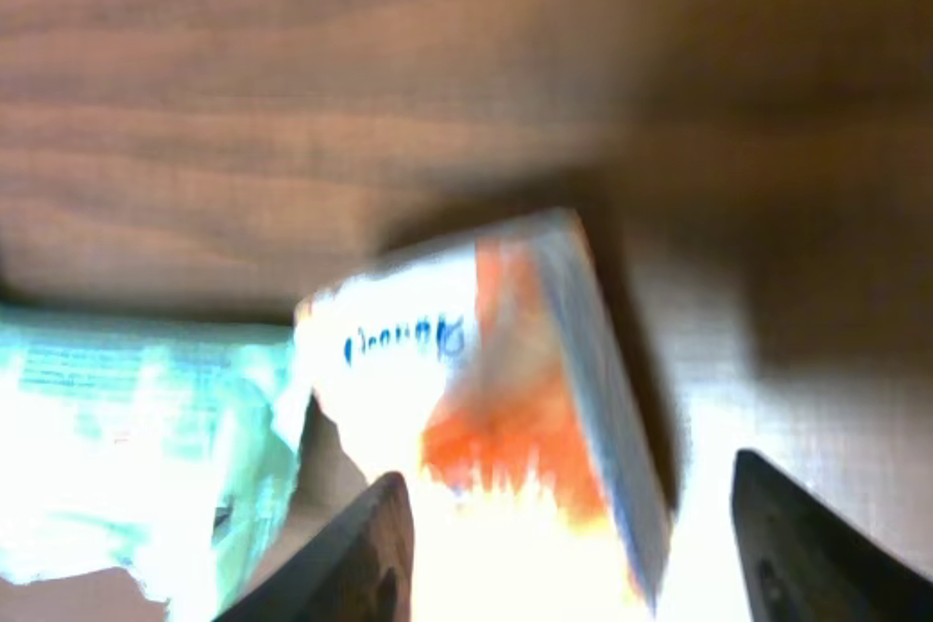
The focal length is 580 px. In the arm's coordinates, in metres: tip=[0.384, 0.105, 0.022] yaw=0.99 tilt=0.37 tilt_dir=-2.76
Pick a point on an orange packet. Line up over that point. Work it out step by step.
Orange packet: pixel (459, 352)
Going straight down, the gripper lands at: (557, 503)
Gap right in the image ≈ -0.016 m
Gap up in the image ≈ 0.025 m
Image right, in the arm's axes = (cos(yaw), sin(yaw)) = (cos(0.99), sin(0.99)) = (0.549, 0.836)
Image up, in the arm's axes = (-sin(yaw), cos(yaw)) = (-0.836, 0.549)
Move = gap right · image right + gap up · image up = -0.016 · (0.549, 0.836) + 0.025 · (-0.836, 0.549) = (-0.030, 0.000) m
Target = tip + move = (0.384, 0.105) + (-0.030, 0.000) = (0.354, 0.105) m
Distance to move = √((-0.030)² + 0.000²) = 0.030 m
Lined up already (within 0.02 m)? 0.030 ≥ 0.02, so no
